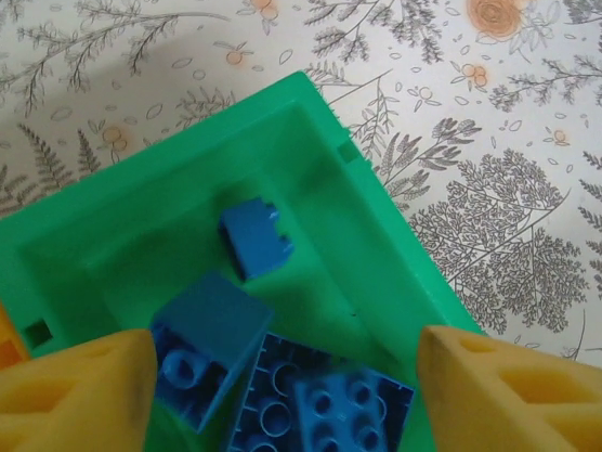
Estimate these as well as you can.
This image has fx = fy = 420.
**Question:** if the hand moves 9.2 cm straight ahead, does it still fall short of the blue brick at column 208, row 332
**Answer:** no

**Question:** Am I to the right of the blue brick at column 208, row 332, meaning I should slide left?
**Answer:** yes

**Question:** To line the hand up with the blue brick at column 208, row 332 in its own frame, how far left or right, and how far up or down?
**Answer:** left: 2.7 cm; down: 4.0 cm

